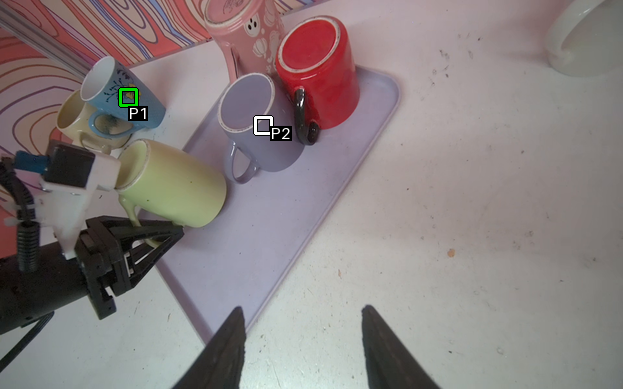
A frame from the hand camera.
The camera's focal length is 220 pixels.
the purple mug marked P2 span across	7.7 cm
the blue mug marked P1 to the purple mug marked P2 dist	30.2 cm
